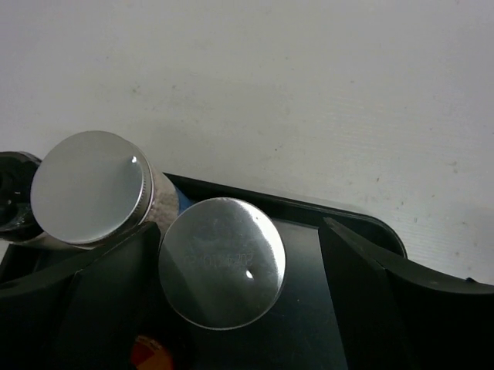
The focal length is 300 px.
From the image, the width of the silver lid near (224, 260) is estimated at 5 cm.
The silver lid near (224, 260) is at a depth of 12 cm.
